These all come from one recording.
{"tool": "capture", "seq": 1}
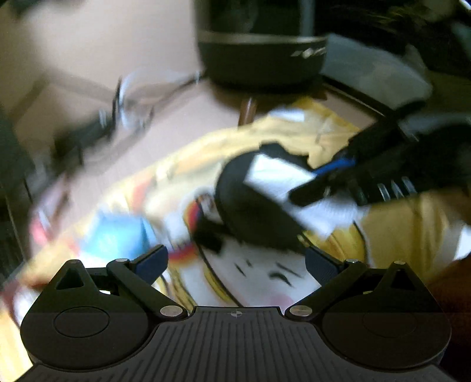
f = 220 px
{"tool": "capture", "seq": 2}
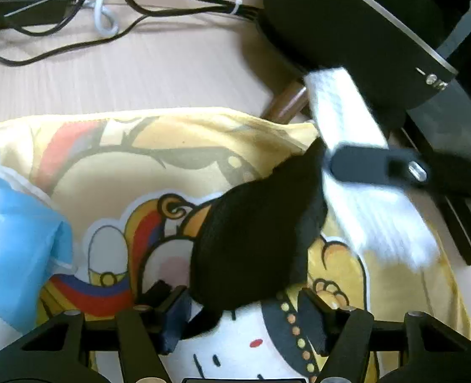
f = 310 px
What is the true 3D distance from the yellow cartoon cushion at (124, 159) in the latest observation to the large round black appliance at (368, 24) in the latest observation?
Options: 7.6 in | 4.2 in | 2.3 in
7.6 in
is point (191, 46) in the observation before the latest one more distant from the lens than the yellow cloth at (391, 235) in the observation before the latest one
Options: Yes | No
Yes
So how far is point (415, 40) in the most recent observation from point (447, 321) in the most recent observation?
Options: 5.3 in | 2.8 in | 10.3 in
10.3 in
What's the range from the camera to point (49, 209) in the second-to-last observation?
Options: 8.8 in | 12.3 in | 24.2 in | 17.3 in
8.8 in
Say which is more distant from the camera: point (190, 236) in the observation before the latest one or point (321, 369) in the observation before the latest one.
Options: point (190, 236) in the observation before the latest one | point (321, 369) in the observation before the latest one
point (190, 236) in the observation before the latest one
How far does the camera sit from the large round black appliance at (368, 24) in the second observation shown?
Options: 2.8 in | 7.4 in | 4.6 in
7.4 in
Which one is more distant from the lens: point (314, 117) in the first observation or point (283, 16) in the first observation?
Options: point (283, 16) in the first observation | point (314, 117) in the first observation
point (314, 117) in the first observation
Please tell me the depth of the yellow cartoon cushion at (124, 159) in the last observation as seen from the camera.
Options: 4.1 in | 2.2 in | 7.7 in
7.7 in
